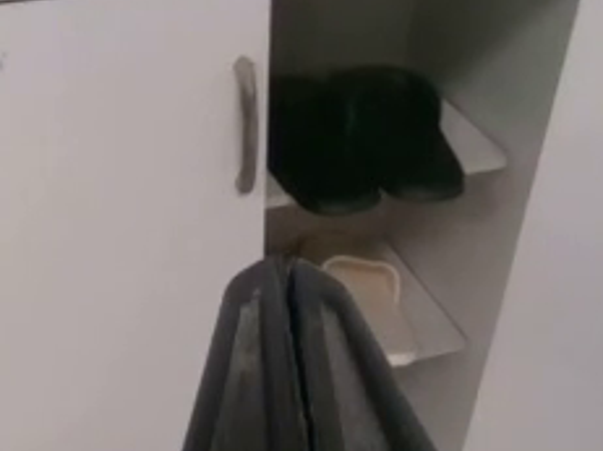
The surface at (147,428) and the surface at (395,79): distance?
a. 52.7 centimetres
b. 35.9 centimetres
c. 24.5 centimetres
b. 35.9 centimetres
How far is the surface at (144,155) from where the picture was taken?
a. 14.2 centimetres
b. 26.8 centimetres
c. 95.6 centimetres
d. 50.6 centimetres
d. 50.6 centimetres
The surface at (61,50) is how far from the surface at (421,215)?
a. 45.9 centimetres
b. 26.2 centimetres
a. 45.9 centimetres
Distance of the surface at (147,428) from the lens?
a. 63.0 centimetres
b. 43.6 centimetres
a. 63.0 centimetres
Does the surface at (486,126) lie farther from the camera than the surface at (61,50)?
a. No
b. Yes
b. Yes
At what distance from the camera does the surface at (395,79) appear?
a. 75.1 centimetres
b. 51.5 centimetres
a. 75.1 centimetres
